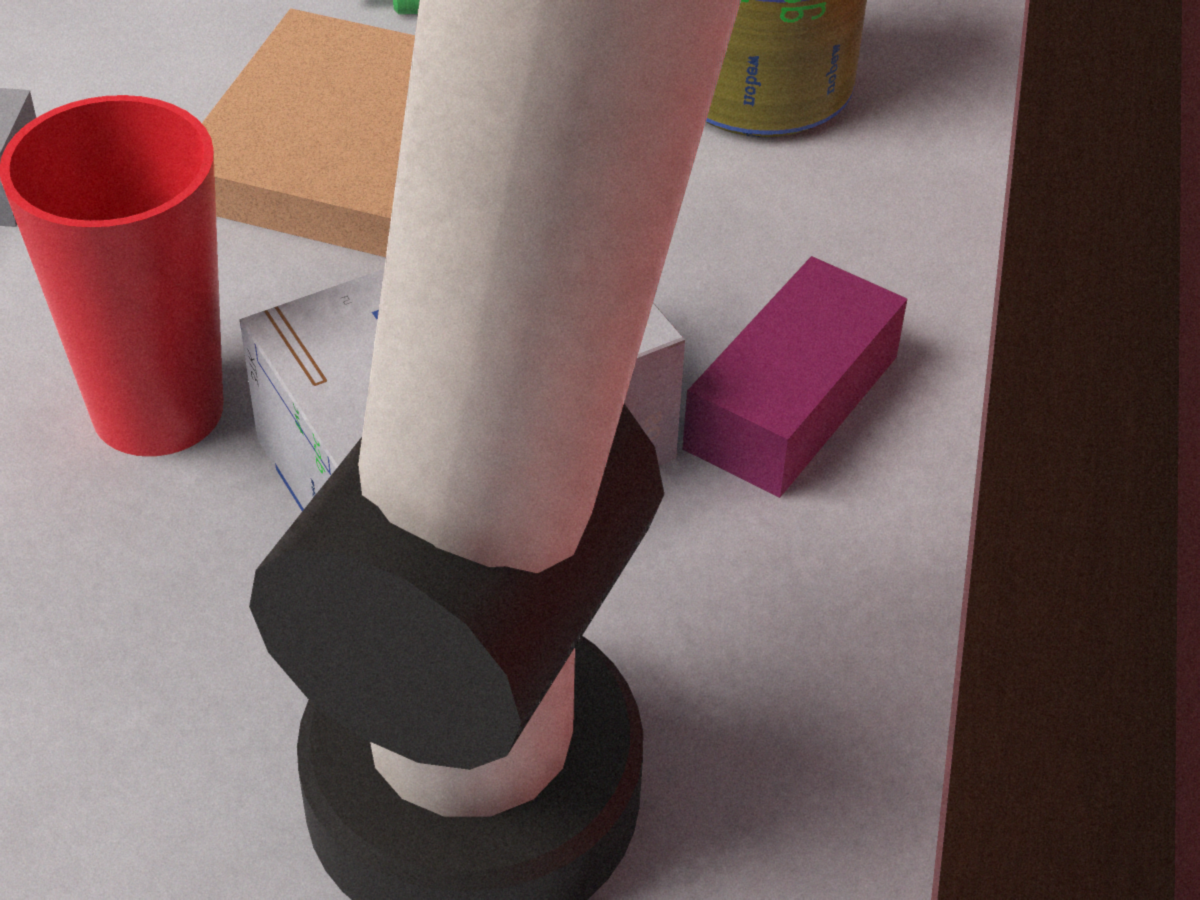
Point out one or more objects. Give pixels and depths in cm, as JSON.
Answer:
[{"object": "cup", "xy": [130, 268], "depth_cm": 60.7}]

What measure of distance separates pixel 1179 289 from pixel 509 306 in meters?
1.54

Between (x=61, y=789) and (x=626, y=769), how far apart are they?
17.2 centimetres

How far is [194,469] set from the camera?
67.6 cm

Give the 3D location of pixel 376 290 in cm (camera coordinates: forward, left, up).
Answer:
(65.3, 7.5, 5.3)

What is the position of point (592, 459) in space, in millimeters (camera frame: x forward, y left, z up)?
(446, 2, -2)

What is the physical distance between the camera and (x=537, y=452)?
428 mm

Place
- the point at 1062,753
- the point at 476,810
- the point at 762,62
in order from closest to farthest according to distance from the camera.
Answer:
the point at 476,810
the point at 762,62
the point at 1062,753

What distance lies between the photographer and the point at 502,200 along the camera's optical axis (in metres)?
0.37

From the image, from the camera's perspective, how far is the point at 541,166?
36.1 centimetres

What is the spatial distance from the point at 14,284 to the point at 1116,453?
1.15 metres

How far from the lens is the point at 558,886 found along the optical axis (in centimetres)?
54.3

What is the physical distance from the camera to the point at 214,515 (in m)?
0.66

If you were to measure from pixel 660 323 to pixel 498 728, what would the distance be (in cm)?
20.9

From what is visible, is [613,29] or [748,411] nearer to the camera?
[613,29]

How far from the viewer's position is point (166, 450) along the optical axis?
2.227 ft

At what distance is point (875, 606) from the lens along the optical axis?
642mm

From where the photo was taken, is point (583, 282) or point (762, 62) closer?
point (583, 282)
